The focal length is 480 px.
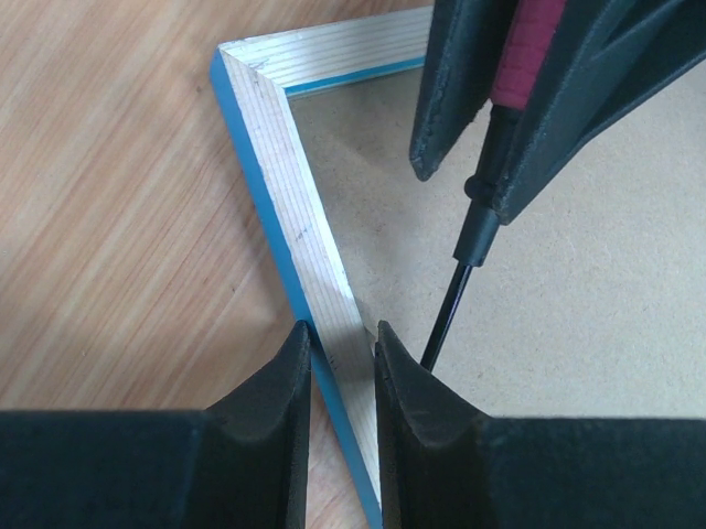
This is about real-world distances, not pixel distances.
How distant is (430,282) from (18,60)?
0.14 meters

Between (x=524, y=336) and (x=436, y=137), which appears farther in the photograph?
(x=524, y=336)

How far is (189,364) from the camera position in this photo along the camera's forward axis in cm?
14.2

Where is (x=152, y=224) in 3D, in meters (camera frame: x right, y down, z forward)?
(-0.059, -0.012, 0.138)

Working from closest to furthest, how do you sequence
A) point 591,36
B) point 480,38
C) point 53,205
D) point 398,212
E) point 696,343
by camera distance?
point 591,36 → point 480,38 → point 53,205 → point 398,212 → point 696,343

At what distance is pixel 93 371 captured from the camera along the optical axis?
0.434 ft

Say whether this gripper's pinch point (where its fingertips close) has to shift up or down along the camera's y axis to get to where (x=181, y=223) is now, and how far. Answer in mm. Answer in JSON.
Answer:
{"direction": "up", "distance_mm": 32}

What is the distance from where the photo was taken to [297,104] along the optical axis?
0.14 meters

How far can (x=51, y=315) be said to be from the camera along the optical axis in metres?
0.13

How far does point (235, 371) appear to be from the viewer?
5.81 inches

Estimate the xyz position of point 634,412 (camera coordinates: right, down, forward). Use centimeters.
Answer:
(12.1, 6.4, 20.2)

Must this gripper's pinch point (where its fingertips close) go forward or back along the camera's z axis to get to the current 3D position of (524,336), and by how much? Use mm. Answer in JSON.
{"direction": "forward", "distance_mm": 31}

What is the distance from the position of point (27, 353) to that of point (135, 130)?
2.68 inches

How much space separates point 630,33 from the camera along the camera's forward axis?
9.5 centimetres

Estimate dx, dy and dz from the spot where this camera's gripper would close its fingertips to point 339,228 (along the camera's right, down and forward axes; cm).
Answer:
(-0.3, -3.1, 0.2)

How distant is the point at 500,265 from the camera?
17.6 centimetres

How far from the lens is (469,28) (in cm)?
10.3

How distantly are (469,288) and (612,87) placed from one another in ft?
0.26

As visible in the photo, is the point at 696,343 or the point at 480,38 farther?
the point at 696,343

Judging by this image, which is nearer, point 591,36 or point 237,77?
point 591,36

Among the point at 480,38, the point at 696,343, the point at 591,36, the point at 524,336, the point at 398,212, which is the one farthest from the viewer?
the point at 696,343

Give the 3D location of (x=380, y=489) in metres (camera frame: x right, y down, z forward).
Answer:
(0.009, 0.072, 0.151)

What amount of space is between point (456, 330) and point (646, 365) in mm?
101

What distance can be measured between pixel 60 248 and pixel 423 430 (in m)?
0.11

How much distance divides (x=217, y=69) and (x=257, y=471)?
0.375 feet

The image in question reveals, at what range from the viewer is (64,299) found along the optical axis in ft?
0.42

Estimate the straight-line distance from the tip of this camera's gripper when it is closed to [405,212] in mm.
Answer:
44
